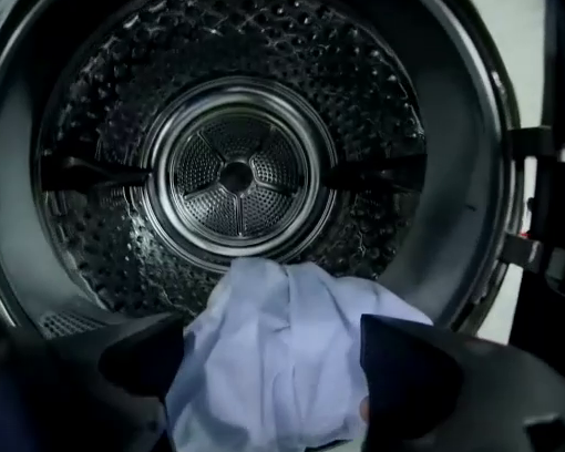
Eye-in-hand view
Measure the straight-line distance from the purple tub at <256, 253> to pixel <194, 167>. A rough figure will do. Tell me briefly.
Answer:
I'd need a view that shows the purple tub, and this one doesn't.
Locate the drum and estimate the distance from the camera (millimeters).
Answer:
<237, 170>, 478 mm
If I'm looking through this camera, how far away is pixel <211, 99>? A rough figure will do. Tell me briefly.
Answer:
I'd estimate 399 mm.
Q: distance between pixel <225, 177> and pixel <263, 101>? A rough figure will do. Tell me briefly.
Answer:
It's about 257 mm.
